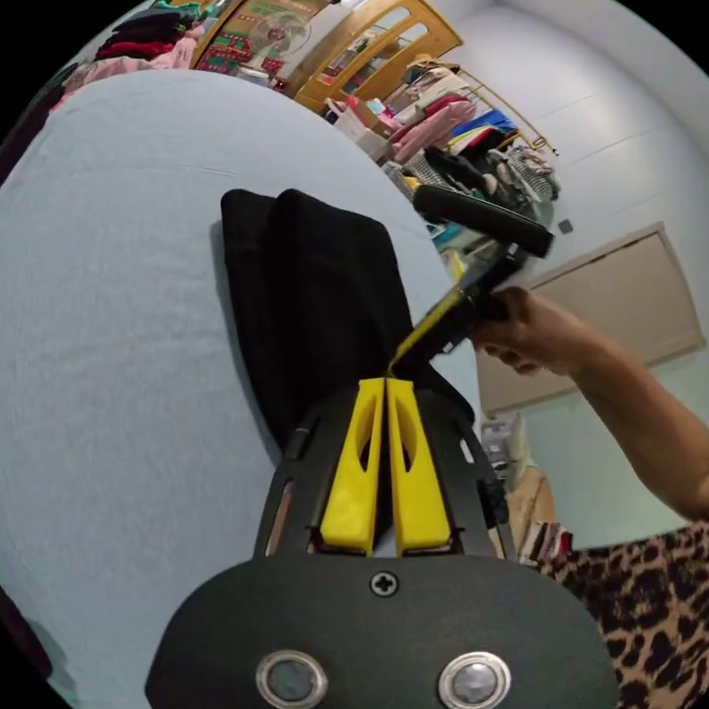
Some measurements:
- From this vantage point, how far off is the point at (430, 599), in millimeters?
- 34 mm
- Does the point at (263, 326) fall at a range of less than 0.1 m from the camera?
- No
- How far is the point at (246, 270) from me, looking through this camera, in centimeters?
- 23 cm
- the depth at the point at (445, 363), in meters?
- 0.47 m
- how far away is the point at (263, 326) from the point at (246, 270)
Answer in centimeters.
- 6 cm
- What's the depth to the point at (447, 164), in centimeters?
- 132 cm
